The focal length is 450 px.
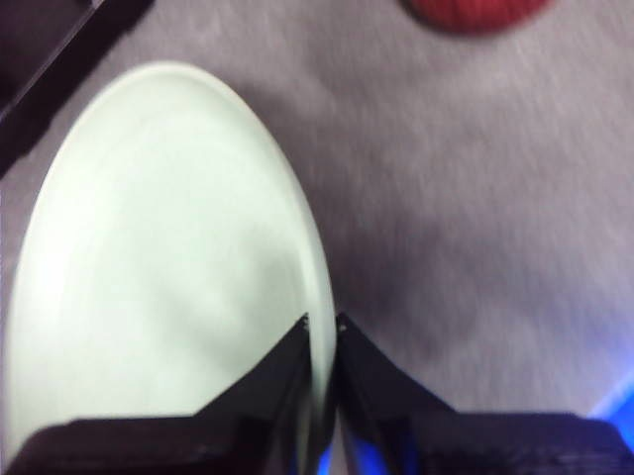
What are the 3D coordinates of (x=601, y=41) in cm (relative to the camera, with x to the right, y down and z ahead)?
(10.8, -7.7, 17.6)

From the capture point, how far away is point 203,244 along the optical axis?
0.559 ft

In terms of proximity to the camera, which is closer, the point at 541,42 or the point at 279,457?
the point at 279,457

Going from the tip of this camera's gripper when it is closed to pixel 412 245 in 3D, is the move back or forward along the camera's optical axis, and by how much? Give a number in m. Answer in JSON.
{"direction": "forward", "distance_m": 0.049}

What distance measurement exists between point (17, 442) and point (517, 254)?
23.5 centimetres

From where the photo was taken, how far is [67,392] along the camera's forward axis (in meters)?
0.204

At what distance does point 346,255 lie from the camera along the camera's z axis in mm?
189

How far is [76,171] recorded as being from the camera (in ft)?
0.685

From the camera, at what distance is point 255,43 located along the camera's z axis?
0.710ft

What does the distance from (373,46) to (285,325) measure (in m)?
0.131

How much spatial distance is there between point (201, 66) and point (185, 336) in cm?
13.3

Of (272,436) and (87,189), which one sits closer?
(272,436)

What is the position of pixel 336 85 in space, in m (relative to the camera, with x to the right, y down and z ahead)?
(0.005, -0.068, 0.201)

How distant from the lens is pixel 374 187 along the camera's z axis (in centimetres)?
18.9

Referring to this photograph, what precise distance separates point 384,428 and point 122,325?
16.6 centimetres

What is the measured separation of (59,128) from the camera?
25.0 centimetres

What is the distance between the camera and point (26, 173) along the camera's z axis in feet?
0.830

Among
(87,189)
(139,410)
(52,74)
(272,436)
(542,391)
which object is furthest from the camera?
(52,74)

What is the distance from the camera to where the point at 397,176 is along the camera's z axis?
0.615 feet

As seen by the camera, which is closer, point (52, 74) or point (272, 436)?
point (272, 436)

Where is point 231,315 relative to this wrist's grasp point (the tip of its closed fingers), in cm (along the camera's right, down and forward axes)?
(-3.3, 0.1, 2.9)

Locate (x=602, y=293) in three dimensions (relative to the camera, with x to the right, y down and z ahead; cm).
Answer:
(10.1, 2.0, 16.4)

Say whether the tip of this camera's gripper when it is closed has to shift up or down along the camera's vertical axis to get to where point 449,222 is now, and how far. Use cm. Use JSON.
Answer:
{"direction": "up", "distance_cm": 3.3}

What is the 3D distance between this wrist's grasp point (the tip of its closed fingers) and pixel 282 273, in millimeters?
23

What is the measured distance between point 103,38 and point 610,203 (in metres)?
0.252

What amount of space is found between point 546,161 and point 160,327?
0.168 meters

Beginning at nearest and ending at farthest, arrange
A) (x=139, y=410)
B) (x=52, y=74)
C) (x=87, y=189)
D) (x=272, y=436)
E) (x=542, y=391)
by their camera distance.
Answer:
(x=272, y=436) → (x=542, y=391) → (x=139, y=410) → (x=87, y=189) → (x=52, y=74)
